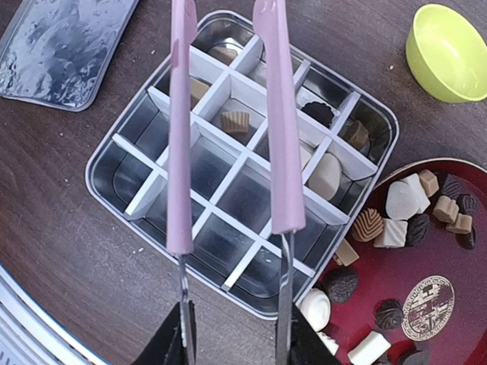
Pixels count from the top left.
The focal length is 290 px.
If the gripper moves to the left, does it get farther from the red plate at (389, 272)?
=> yes
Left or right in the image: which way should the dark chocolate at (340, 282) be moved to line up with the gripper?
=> left
